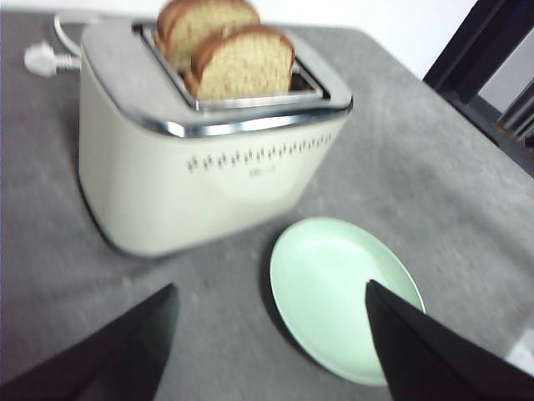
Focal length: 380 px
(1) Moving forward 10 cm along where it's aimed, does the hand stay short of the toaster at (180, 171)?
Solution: yes
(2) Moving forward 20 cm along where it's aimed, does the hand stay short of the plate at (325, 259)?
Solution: yes
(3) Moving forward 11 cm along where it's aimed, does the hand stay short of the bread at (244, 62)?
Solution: yes
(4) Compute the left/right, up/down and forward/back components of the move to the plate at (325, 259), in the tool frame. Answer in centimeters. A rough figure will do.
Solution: 7 to the right; 17 down; 33 forward
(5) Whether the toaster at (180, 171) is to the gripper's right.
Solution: no
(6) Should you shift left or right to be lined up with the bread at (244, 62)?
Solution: left
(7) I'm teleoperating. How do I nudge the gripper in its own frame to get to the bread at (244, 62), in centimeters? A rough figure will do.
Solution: 3 to the left; 7 up; 24 forward
